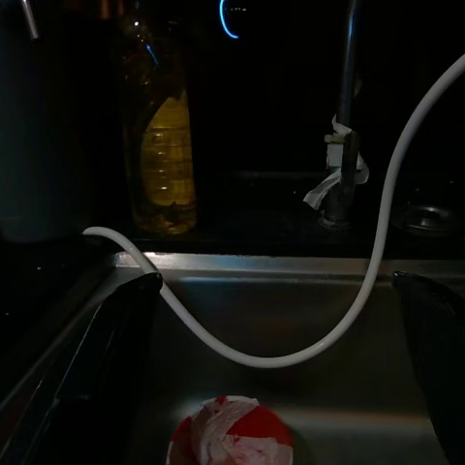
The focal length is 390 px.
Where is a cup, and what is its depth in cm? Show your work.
Position in the image: (229, 432)
Edges: (175, 430), (289, 430)
Size in the image = 289 - 175 = 114 px
Real size ≈ 11.6 cm
Depth = focal length · real size / size in the image = 390 · 11.6 / 114 = 39.7 cm
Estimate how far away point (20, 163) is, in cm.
39.2
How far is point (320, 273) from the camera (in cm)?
41.3
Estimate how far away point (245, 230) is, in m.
0.457
